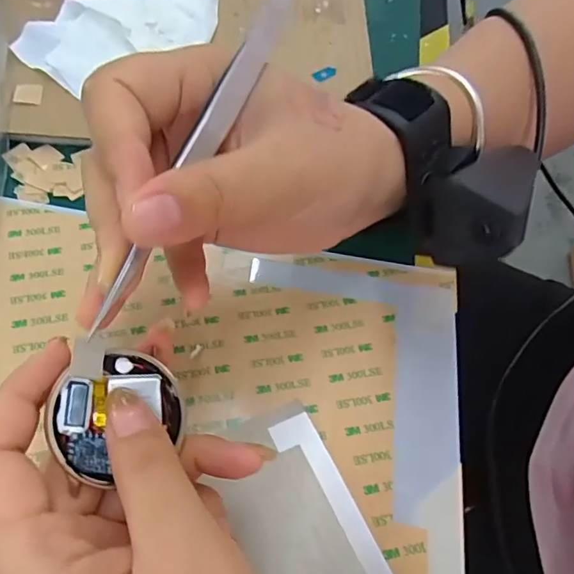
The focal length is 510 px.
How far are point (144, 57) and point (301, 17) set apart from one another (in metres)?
0.229

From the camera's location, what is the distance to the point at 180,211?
0.144 metres

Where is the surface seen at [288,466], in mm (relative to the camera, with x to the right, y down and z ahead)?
(0, 79, 219)

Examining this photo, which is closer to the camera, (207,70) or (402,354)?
(207,70)

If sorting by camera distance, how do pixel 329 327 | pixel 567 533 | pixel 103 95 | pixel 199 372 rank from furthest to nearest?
pixel 567 533, pixel 329 327, pixel 199 372, pixel 103 95

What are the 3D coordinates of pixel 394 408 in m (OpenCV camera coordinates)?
(0.049, 0.058, 0.242)

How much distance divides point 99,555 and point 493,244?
0.536ft

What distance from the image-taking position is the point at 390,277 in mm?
279

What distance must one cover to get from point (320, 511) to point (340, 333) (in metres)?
0.086

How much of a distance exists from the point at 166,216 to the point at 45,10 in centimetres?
26.8

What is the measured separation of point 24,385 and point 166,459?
0.161 feet

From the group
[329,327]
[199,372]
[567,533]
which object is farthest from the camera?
[567,533]

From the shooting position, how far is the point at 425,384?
0.248 meters

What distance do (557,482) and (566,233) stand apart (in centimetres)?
105.9

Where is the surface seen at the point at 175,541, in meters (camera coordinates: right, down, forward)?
(-0.028, 0.064, 0.120)

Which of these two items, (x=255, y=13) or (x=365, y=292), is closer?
(x=365, y=292)

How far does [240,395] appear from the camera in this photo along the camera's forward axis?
233 mm

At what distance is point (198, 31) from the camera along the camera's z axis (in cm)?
32.6

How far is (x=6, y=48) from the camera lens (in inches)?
11.71

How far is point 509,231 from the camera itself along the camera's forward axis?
189 mm

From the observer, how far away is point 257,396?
9.20 inches

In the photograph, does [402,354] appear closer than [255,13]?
Yes

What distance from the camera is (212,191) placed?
14.9 centimetres
